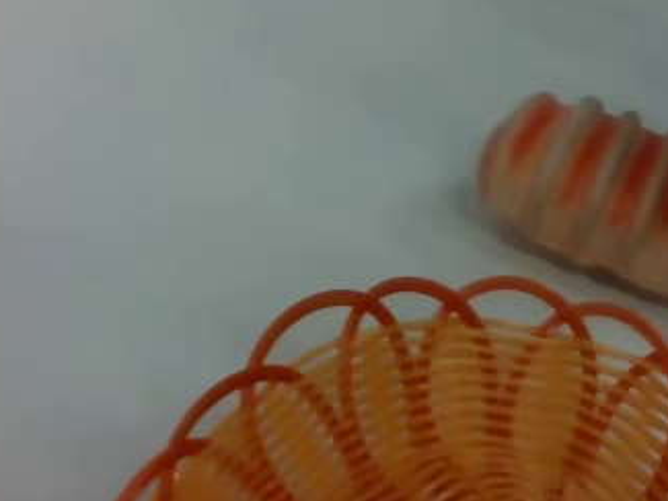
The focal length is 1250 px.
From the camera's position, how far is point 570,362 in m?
0.314

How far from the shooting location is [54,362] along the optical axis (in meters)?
0.323

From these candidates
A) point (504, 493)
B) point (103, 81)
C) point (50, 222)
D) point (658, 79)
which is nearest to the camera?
point (504, 493)

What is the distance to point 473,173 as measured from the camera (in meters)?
0.444

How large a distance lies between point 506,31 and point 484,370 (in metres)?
0.266

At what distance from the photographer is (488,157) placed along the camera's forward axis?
405 millimetres

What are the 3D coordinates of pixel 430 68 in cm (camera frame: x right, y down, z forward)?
(3.8, -7.1, 50.0)

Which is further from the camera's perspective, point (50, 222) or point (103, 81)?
point (103, 81)

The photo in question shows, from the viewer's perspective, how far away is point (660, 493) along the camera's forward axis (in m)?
0.303

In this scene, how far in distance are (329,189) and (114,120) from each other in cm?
7.6

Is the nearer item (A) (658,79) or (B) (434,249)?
(B) (434,249)

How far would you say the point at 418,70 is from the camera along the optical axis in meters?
0.497

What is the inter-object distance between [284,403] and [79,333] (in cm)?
8.3

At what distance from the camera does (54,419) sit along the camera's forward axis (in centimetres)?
30.7

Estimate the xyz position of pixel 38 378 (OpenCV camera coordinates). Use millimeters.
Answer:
(-75, 33, 317)

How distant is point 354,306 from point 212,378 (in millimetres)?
59

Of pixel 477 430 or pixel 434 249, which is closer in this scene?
pixel 477 430

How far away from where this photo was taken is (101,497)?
290 millimetres

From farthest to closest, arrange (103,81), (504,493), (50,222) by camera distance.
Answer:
(103,81) > (50,222) > (504,493)

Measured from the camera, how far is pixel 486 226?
1.372 ft

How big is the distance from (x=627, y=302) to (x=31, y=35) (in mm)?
228

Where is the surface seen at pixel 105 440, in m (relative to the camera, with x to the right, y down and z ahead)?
(-0.056, 0.047, 0.305)

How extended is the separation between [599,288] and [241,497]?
177 mm
